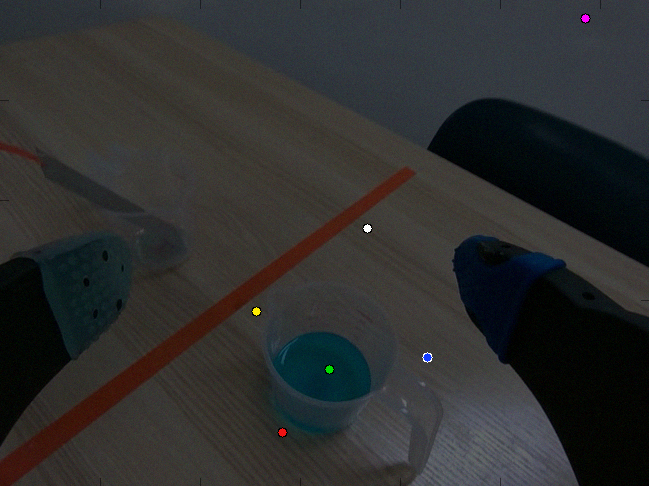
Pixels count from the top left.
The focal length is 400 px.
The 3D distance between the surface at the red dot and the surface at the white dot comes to 0.25 metres.
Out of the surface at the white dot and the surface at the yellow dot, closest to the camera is the surface at the yellow dot.
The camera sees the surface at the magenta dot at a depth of 0.89 metres.
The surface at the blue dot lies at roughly 0.36 metres from the camera.
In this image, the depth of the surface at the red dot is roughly 0.30 metres.
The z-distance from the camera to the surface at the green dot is 0.32 metres.
